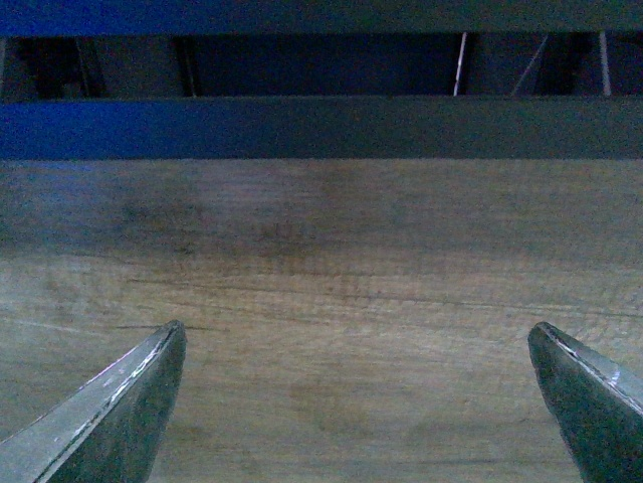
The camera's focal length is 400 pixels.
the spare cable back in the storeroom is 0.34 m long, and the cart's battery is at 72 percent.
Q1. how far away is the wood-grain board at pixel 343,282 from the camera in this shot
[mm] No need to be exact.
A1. About 215 millimeters

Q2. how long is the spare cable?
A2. the spare cable is 0.34 m long.

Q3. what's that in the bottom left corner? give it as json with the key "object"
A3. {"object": "gripper finger"}

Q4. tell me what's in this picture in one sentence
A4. a dim close-up of a wood-grain surface with dark horizontal bars across the top and two gripper fingers poking in at the bottom corners.

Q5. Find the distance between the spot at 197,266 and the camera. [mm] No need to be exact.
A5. About 216 millimeters

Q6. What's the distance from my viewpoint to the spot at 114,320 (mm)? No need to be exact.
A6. About 237 millimeters

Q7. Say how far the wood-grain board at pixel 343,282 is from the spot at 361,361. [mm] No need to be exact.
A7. About 58 millimeters

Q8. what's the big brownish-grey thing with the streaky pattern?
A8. a wood-grain surface

